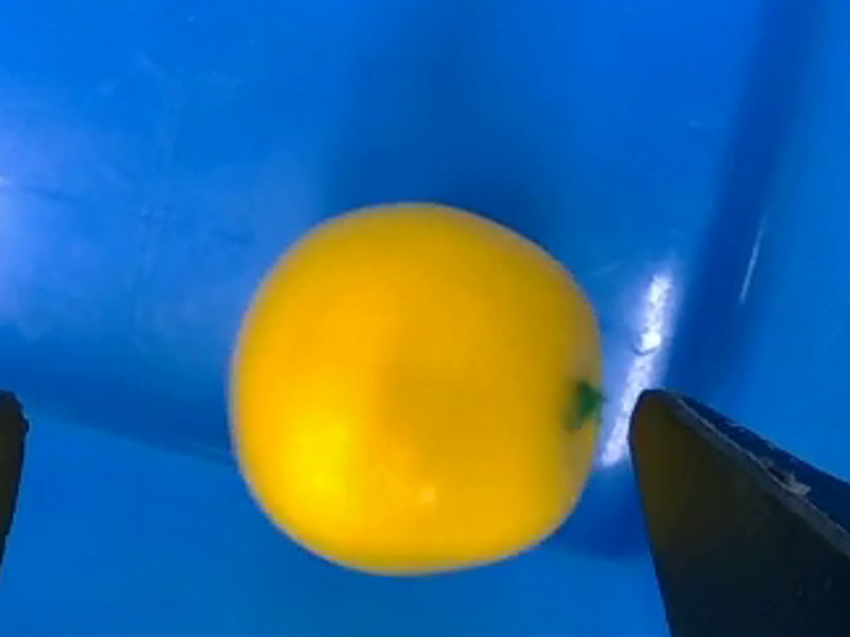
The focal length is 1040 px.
width across the yellow fruit @ (417, 354) = 8 cm
measured depth of the yellow fruit @ (417, 354) = 20 cm
